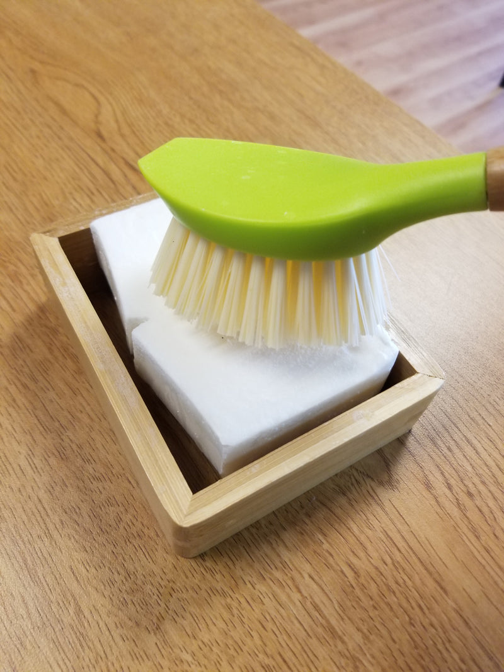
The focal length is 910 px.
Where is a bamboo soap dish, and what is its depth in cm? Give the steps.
Position in the image: (169, 444)
Edges: (31, 240), (334, 472)
Span in the image = sqrt((334 - 31)^2 + (472 - 240)^2) = 382 px
True span ≈ 12.6 cm
Depth = focal length * true span / span in the image = 910 * 12.6 / 382 = 30.0 cm
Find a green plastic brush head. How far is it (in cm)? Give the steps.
Position in the image: (305, 197)
Edges: (152, 186), (485, 202)
Span in the image = sqrt((485 - 152)^2 + (202 - 186)^2) = 333 px
True span ≈ 10.0 cm
Depth = focal length * true span / span in the image = 910 * 10.0 / 333 = 27.3 cm
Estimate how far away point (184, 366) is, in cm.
30.2
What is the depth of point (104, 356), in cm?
30.9
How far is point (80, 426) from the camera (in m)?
0.331
